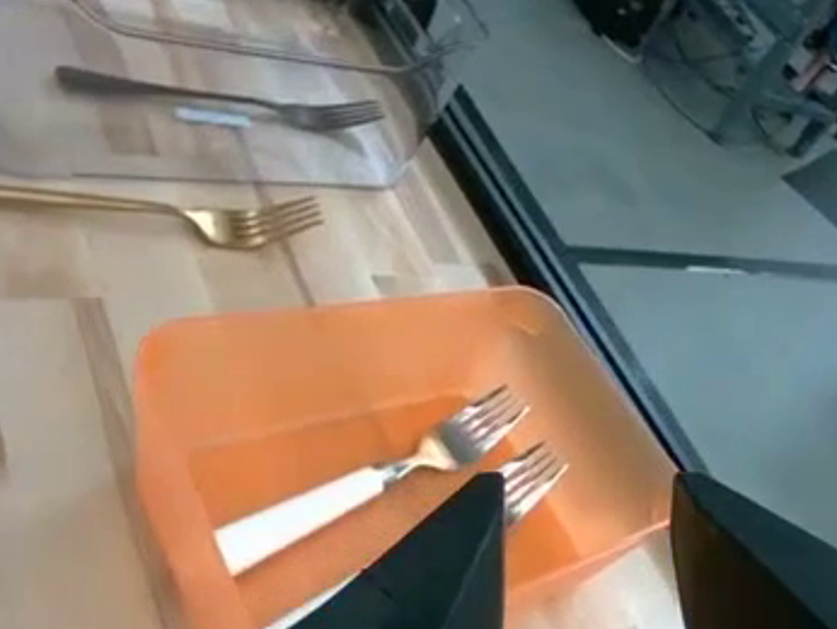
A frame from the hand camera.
Prompt: From the hand camera, give the gold fork at <81, 197>'s vertical offset from the gripper centerline. Report lengths in mm.
Response: Up 7 mm

Prompt: The gold fork at <81, 197> sits on which side of the fingers, left or right?
Response: Left

Prompt: Distance the end effector must still advance to come level with the gold fork at <81, 197>, in mm?
Response: Around 264 mm

Prompt: Going 100 mm along the direction the fingers point: short of the orange rectangular bin at <368, 364> still? Answer yes or no.
Response: Yes

Prompt: How far to the side of the end effector does the orange rectangular bin at <368, 364> lie, in mm?
Response: Left 82 mm

